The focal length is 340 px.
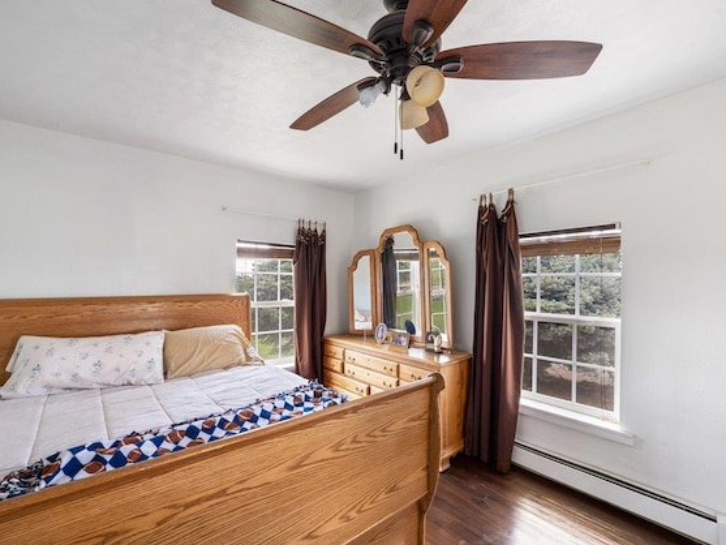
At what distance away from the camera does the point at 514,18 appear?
1390 mm

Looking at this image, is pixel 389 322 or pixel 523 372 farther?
pixel 389 322

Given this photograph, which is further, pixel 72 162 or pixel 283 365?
pixel 283 365

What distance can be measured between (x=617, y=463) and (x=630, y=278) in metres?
1.15

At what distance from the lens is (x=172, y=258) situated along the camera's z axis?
9.12 feet

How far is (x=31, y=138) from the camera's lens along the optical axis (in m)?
2.22

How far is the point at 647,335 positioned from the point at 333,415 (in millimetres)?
2051

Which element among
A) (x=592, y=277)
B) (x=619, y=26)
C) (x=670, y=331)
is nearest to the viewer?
(x=619, y=26)

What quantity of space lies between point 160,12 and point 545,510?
3.23m

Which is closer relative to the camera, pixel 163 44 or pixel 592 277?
pixel 163 44

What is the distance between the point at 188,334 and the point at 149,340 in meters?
0.27

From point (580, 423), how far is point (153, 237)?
135 inches

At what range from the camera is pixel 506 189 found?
270 centimetres

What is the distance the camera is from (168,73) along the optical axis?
1668 millimetres

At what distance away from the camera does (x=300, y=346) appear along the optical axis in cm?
346

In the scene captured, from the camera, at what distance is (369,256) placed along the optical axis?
3613 millimetres

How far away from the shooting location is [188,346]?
2.43 m

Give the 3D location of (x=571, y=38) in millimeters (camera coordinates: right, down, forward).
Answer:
(892, -1007, 1517)

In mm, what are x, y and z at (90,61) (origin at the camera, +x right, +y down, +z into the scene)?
(-1321, -1015, 1566)

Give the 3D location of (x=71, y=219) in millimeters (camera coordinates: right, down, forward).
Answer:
(-2137, -382, 2341)

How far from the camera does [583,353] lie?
243 centimetres

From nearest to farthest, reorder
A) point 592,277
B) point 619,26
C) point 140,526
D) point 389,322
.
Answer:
point 140,526 → point 619,26 → point 592,277 → point 389,322

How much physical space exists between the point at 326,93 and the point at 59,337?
241 centimetres
